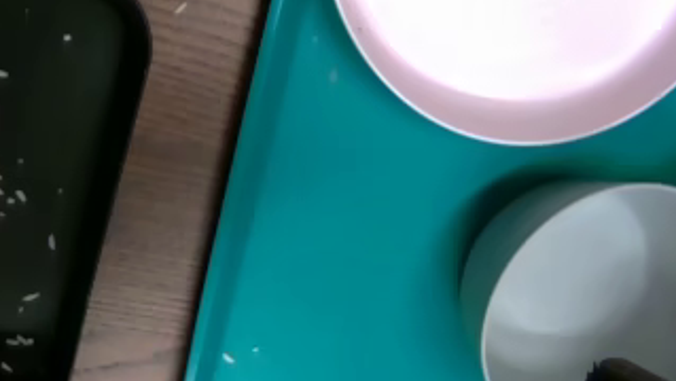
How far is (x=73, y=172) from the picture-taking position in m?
0.271

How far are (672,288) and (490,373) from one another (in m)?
0.100

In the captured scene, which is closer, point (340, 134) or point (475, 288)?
point (340, 134)

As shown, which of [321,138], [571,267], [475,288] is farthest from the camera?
[571,267]

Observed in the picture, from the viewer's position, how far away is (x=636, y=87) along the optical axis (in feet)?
1.018

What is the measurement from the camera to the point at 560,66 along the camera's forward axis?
1.013ft

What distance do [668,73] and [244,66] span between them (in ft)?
0.597

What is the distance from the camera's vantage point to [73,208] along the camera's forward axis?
275 mm

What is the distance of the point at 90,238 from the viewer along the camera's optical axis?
0.911 feet

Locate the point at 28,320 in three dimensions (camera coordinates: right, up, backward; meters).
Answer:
(-0.132, -0.056, -0.285)

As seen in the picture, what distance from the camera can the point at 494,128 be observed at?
30.0cm

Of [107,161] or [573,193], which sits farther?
[573,193]

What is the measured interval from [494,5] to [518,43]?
20 millimetres

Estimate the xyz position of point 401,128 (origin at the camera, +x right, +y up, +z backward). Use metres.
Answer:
(0.027, 0.027, -0.303)

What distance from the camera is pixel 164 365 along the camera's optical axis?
1.018ft

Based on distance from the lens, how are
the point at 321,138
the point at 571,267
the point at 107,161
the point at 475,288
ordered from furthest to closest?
1. the point at 571,267
2. the point at 475,288
3. the point at 321,138
4. the point at 107,161

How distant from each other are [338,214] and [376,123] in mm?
43

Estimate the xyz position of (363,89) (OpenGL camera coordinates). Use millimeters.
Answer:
(10, 43, -293)

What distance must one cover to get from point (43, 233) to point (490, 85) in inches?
7.84

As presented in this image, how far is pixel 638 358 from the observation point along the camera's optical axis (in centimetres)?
36.0

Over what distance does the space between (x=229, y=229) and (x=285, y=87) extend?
0.064 meters

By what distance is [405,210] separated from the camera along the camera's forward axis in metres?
0.316

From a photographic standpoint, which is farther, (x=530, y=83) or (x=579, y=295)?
(x=579, y=295)
